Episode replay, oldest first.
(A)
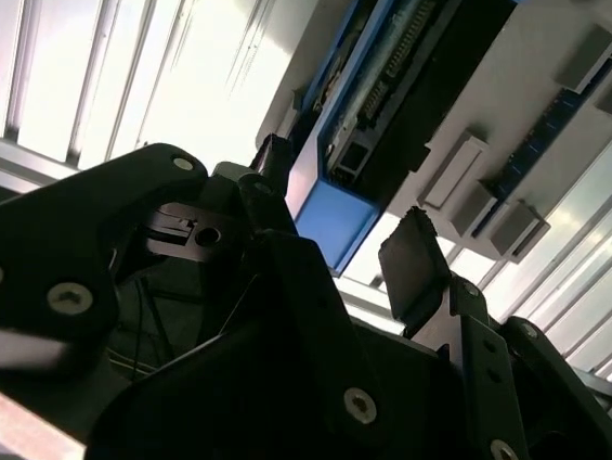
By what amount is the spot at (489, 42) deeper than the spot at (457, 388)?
Approximately 1.1 inches.
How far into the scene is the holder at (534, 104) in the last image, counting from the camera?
Approximately 10.4 inches.
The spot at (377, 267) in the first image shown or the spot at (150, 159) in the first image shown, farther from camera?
The spot at (377, 267) in the first image shown.
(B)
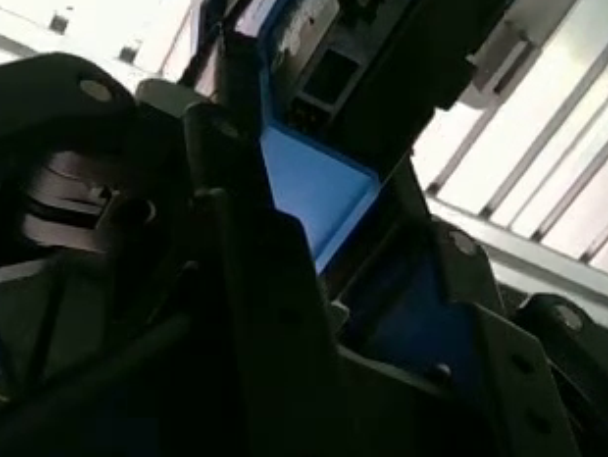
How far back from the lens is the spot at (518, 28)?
Approximately 16.2 inches.
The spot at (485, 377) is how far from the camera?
Approximately 3.7 inches.
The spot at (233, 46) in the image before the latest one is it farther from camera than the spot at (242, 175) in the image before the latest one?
Yes.
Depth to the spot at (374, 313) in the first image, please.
Approximately 14.3 inches.
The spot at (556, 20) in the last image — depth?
Approximately 16.6 inches.
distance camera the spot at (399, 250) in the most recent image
Approximately 5.2 inches.
